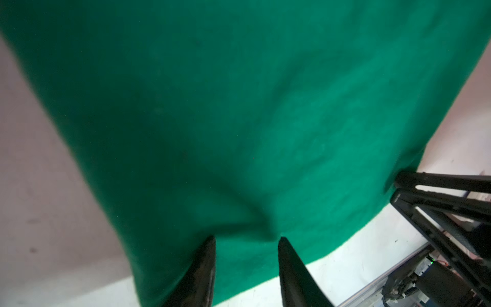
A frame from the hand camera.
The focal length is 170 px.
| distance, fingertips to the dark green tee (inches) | 3 |
